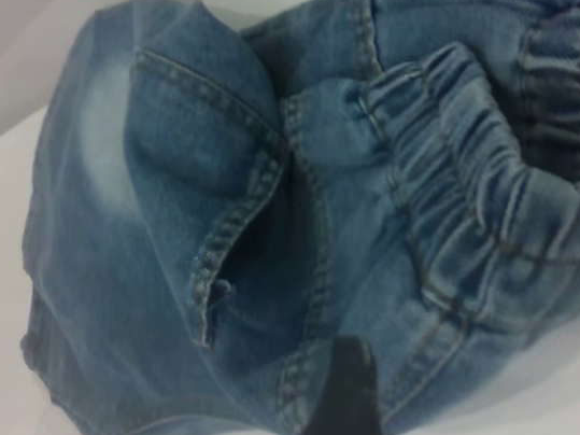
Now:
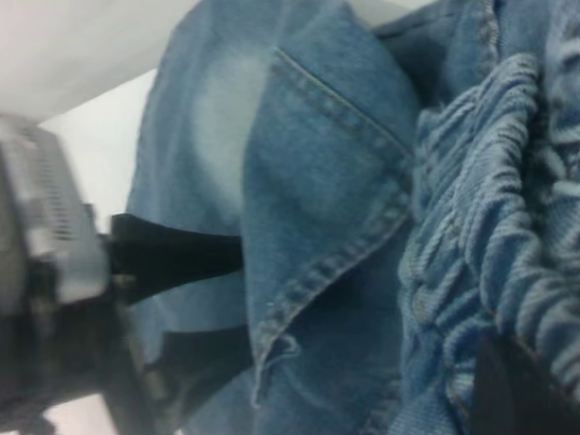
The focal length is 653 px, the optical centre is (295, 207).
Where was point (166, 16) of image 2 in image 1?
[55, 54]
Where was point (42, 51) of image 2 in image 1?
out of view
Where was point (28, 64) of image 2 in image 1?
out of view
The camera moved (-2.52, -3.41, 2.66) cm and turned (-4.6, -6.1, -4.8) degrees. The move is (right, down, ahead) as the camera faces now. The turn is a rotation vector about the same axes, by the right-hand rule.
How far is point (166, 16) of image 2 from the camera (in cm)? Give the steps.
Match in image 1: (55, 54)
Lens distortion: small
Corrected for the turn = (55, 54) rotated by (4.6, 6.1, 4.8) degrees = (142, -13)
Shift in y = -13 - 16 = -29 px
Pixels from centre = -13 - 207 = -220 px
Depth = (focal length * move down - pixels from centre * move ahead) / shift = (653 * (-3.41) - (-220) * 2.66) / (-29) = (-2226.73 - (-585.2)) / (-29) = -1641.53 / (-29) = 56.6 cm
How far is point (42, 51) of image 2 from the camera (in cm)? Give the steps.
Match in image 1: out of view, so can't triangulate
Depth by eye ≈ 68.8 cm
